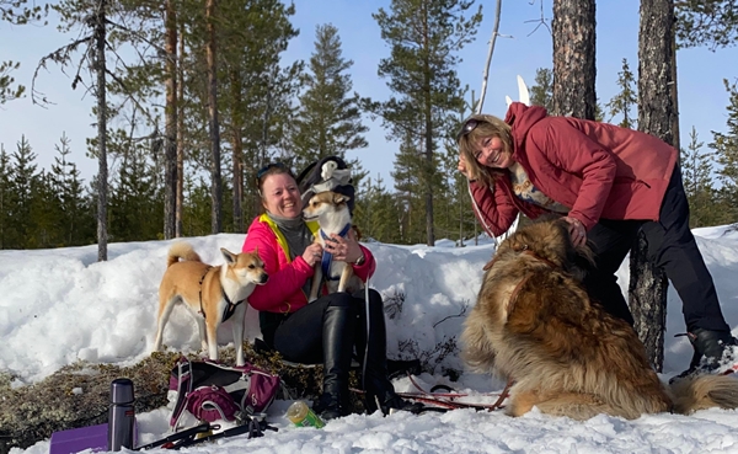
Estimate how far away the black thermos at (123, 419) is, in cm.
260.9
